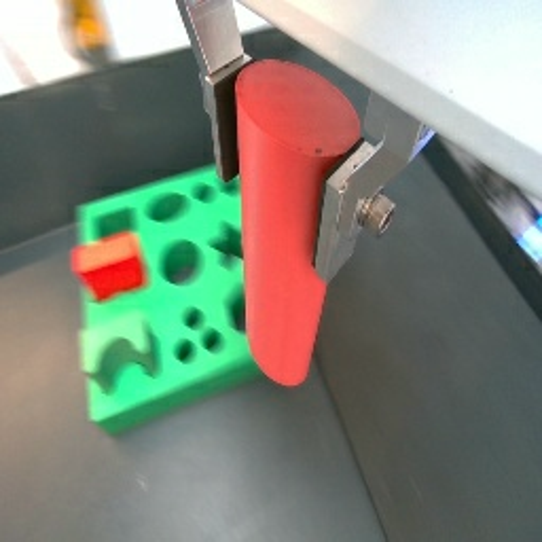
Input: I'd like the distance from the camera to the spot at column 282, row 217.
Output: ~13.2 cm
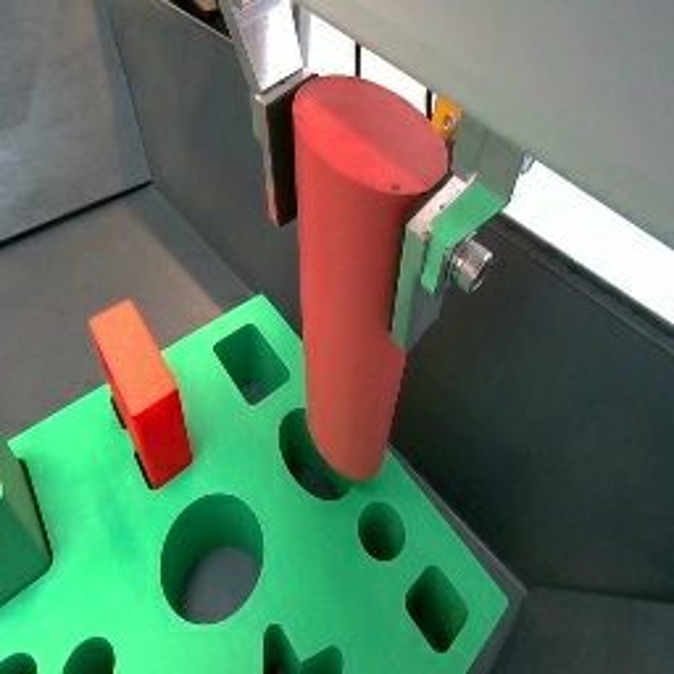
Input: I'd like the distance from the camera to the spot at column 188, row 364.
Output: ~28.3 cm
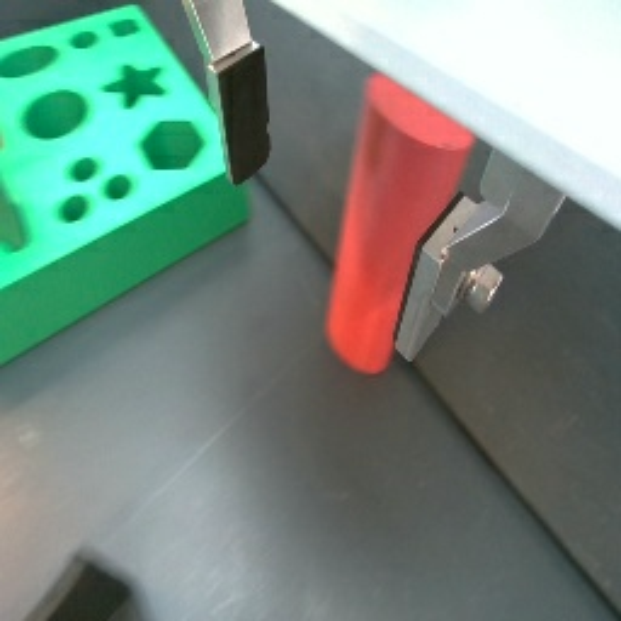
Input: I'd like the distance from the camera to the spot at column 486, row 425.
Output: ~25.3 cm
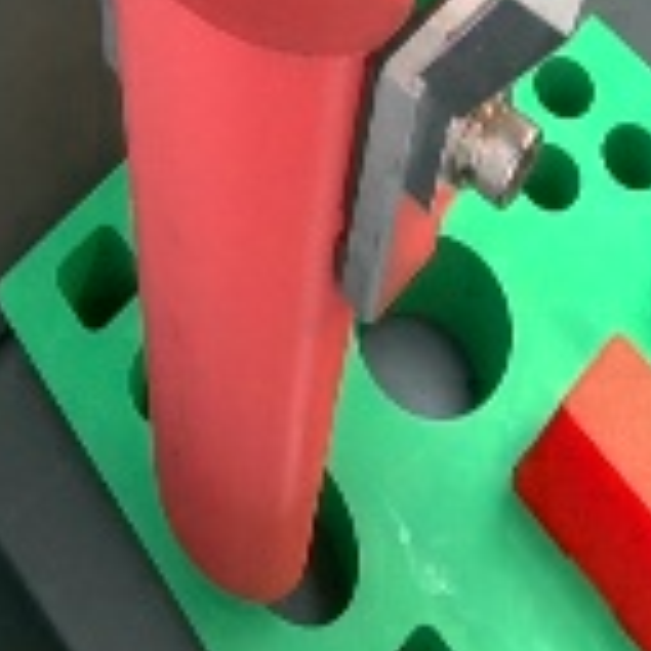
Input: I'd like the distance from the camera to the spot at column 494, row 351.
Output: ~30.2 cm
